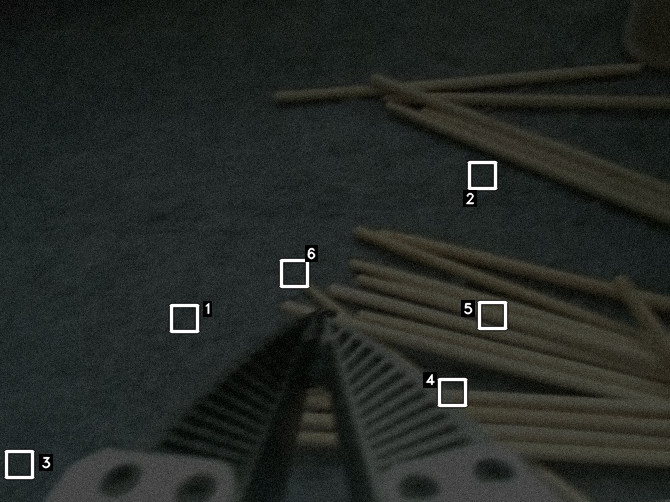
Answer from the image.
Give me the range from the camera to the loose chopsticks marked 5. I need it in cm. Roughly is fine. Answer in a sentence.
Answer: In this image, the depth of the loose chopsticks marked 5 is roughly 20 centimetres.
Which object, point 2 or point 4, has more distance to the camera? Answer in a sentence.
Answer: Between point 4 and point 2, the one that lies farther from the camera is point 2.
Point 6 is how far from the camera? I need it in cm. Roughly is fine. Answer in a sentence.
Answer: Point 6 is at a depth of 23 centimetres.
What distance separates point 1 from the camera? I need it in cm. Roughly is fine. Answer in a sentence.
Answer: From where the picture was taken, point 1 is about 23 centimetres away.
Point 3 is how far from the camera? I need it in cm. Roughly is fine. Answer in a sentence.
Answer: The scene depth at point 3 is 22 centimetres.
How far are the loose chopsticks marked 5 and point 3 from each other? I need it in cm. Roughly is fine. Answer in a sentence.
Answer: The 3D distance between the loose chopsticks marked 5 and point 3 comes to 22 centimetres.
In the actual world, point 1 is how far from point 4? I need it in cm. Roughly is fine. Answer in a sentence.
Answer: Between point 1 and point 4, the distance is 13 centimetres.
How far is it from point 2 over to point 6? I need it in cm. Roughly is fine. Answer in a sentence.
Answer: Point 6 lies at a distance from point 2 of about 10 centimetres.
